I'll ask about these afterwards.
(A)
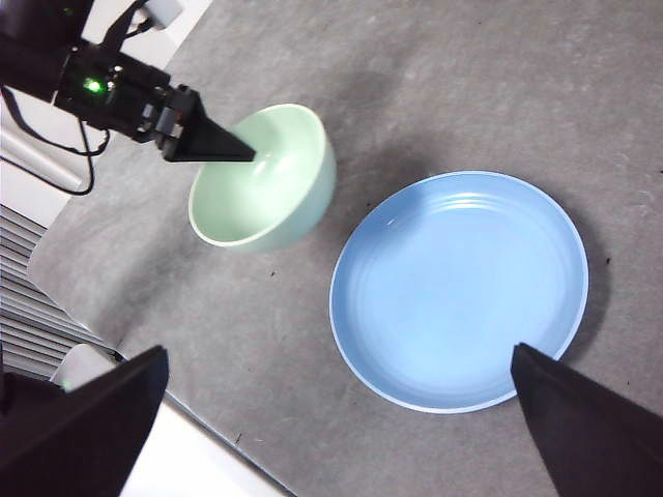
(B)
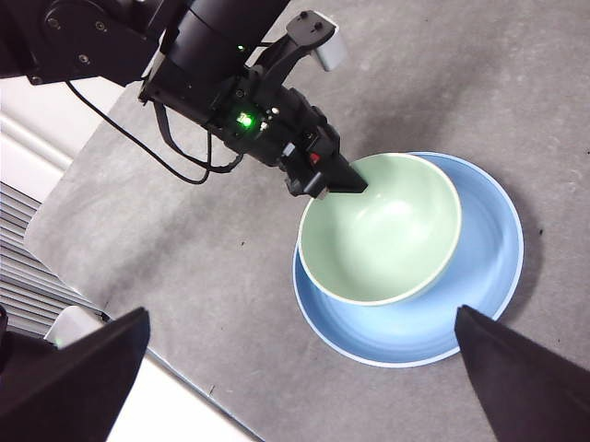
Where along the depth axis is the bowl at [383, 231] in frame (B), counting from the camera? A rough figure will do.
388 mm

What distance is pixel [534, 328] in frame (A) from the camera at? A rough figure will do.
331 mm

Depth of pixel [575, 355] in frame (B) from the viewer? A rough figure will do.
287 mm

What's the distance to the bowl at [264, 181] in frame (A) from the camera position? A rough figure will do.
439 mm

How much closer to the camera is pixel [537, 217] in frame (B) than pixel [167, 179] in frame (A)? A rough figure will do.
316 mm

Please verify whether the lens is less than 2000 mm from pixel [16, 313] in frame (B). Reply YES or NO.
YES

